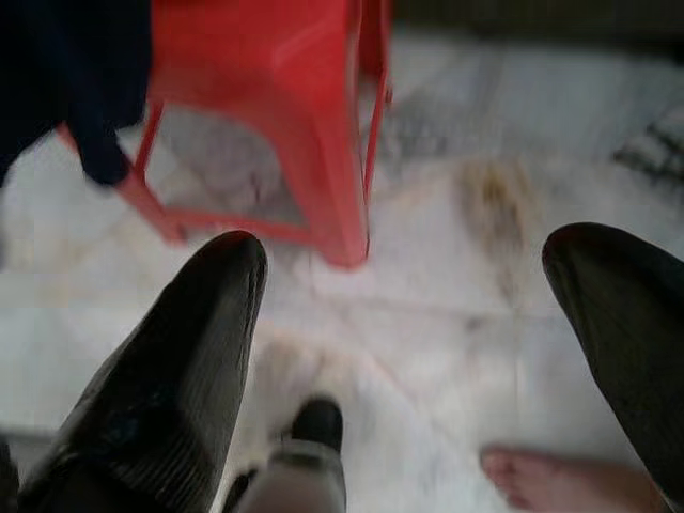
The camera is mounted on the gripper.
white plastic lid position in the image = Not found.
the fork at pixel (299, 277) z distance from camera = Not in view.
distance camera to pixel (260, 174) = 71.4 cm.
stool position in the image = (321, 128)
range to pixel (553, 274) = 9.8 cm.
